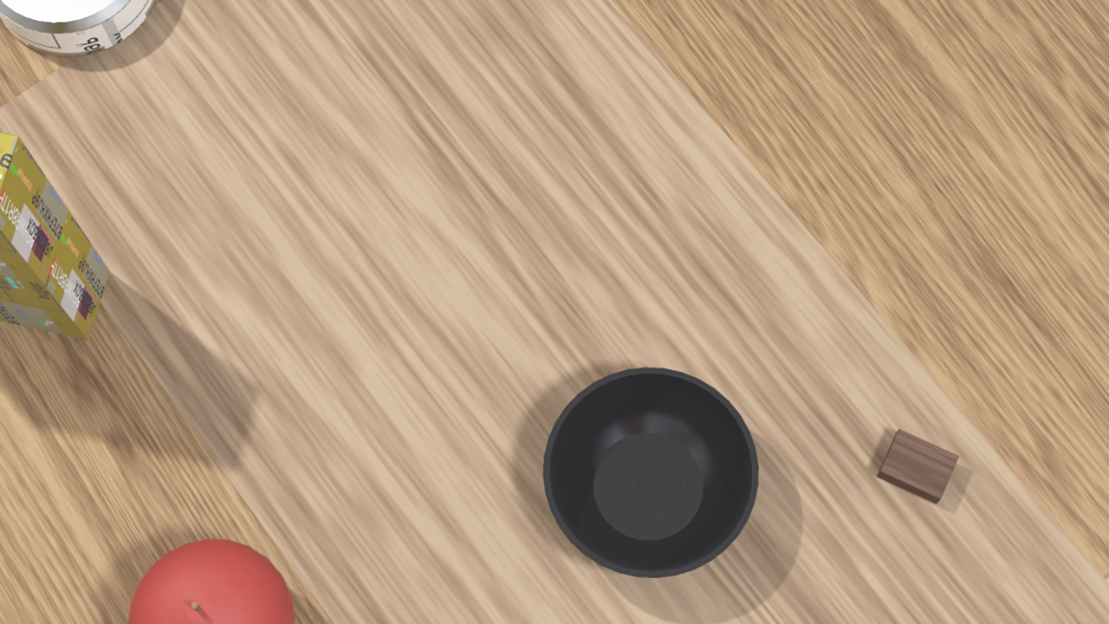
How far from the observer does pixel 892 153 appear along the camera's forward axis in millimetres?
979

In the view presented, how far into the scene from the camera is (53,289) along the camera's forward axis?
88.4 cm

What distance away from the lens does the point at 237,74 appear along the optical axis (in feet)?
3.26

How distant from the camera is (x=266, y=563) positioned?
87.2 centimetres

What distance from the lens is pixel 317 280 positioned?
96.0 cm

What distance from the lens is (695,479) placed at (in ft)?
3.03

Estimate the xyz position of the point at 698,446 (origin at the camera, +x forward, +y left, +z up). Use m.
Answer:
(0.926, -0.068, -0.063)

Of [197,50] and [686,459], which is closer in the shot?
[686,459]

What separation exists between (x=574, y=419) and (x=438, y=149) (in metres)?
0.16

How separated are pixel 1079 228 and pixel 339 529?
0.39 meters

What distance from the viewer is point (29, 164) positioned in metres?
0.82

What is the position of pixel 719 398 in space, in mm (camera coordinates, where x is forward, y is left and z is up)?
(904, -75, -39)

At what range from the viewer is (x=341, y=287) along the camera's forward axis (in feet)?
3.15

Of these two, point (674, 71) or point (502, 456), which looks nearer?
point (502, 456)

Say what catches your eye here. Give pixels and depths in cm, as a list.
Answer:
- bowl (651,472): 92.5 cm

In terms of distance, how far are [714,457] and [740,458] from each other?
18 millimetres

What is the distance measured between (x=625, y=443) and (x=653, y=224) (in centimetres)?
11.2

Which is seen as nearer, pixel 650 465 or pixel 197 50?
pixel 650 465
